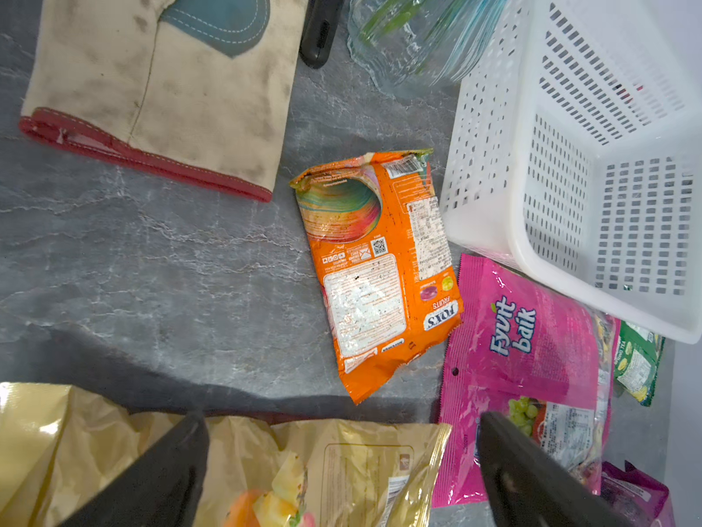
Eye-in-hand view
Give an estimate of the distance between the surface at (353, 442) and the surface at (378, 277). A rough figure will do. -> roughly 0.11 m
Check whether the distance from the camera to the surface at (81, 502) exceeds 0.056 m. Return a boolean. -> true
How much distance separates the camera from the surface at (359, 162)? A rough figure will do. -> roughly 0.22 m
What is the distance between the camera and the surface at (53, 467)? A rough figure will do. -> roughly 0.13 m
